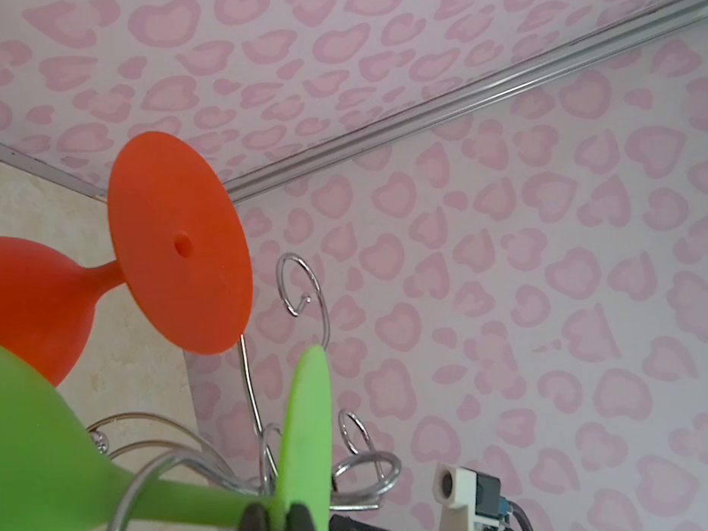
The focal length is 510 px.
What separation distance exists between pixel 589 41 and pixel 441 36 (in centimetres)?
27.2

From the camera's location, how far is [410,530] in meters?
0.815

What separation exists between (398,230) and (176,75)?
437 millimetres

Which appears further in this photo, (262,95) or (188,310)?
(262,95)

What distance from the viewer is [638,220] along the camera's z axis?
818 mm

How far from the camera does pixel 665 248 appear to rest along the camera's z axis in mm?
810

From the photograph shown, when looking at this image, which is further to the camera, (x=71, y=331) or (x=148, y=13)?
(x=148, y=13)

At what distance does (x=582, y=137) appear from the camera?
2.745 feet

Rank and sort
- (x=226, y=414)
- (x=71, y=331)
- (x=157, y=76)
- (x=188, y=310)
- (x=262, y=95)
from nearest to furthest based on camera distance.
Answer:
1. (x=188, y=310)
2. (x=71, y=331)
3. (x=157, y=76)
4. (x=262, y=95)
5. (x=226, y=414)

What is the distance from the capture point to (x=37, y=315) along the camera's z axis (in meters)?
0.177

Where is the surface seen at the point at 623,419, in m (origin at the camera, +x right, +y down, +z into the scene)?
(0.367, 0.199, 0.794)

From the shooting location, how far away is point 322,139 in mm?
848

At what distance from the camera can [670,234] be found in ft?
2.660

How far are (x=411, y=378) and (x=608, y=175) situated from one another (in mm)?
411

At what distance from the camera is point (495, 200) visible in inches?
33.29

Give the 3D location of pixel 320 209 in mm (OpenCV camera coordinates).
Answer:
(-65, -92, 881)

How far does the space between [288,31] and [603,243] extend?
55.1 centimetres

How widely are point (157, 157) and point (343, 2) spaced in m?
0.455

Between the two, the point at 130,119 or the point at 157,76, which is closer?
the point at 157,76

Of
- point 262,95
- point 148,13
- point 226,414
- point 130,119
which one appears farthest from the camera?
point 226,414

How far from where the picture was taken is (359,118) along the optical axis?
0.823m

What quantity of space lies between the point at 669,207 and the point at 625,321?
16.5 cm

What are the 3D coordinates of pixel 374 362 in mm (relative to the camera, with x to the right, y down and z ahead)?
(25, 145, 846)
